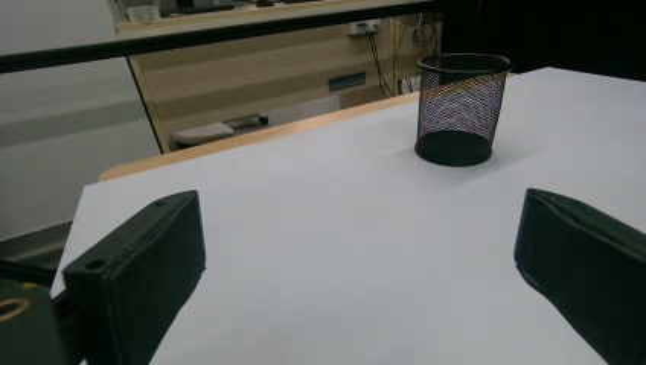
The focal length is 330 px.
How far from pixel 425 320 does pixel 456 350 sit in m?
0.023

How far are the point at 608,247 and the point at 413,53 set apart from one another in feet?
6.019

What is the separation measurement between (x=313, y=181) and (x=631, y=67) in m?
1.367

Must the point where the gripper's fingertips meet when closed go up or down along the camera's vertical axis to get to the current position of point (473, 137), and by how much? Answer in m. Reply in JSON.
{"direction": "up", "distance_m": 0.052}

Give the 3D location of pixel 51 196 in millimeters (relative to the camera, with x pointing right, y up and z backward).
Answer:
(-1036, -55, -1244)

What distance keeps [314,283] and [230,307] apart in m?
0.056

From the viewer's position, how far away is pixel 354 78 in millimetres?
1646

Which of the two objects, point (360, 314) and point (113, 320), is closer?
point (113, 320)

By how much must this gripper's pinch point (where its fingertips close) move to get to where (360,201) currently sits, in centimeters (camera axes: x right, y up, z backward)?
(2.4, -1.0, -19.1)

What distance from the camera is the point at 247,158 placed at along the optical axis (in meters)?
0.404

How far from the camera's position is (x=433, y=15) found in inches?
65.70

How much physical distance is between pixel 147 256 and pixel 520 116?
498 millimetres

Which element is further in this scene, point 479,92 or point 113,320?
point 479,92

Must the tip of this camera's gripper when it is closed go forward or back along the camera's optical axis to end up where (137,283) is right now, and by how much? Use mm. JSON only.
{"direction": "back", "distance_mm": 49}

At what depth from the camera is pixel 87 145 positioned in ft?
4.014

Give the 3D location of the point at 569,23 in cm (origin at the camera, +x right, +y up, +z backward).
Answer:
(92.5, 60.1, -123.8)

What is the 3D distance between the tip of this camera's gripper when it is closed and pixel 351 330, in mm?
110

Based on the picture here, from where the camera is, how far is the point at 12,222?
1.228m

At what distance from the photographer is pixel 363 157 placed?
381 millimetres

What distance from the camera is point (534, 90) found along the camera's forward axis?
0.538m

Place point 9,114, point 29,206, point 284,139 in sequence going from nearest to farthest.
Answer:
1. point 284,139
2. point 9,114
3. point 29,206

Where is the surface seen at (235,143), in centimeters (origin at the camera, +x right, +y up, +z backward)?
(-13.5, 5.9, -50.4)

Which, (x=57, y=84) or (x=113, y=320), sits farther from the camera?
(x=57, y=84)

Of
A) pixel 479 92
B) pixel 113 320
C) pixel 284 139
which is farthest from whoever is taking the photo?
pixel 284 139

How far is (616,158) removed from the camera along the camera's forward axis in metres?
0.331

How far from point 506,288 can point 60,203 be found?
1553mm

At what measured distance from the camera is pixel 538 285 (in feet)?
0.271
